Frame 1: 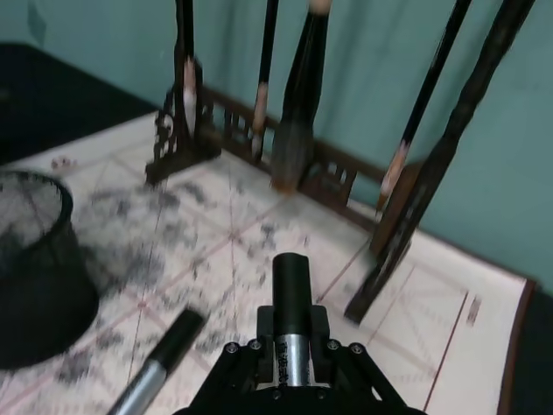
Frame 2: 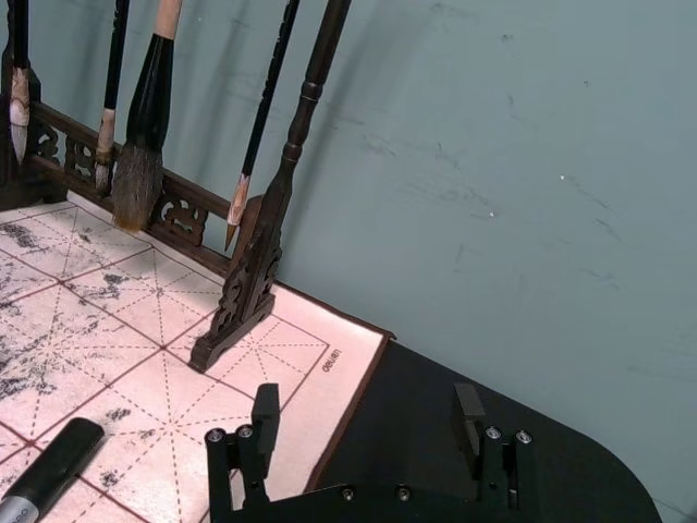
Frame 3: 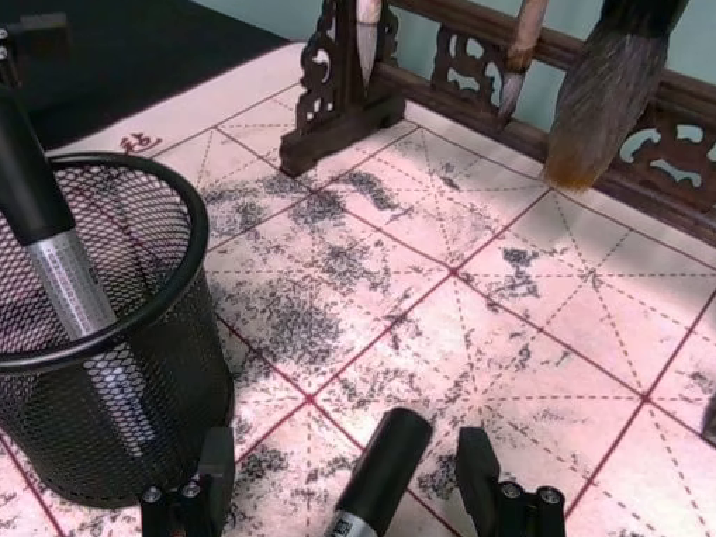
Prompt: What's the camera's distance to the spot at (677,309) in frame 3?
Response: Roughly 27.7 cm from the viewpoint.

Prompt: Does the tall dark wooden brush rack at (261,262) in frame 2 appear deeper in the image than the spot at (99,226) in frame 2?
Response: No

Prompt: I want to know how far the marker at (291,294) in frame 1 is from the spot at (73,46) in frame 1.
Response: It's about 68.4 cm.

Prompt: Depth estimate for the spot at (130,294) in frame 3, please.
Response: I'd estimate 23.5 cm.

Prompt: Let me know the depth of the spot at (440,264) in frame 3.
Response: Somewhere near 29.1 cm.

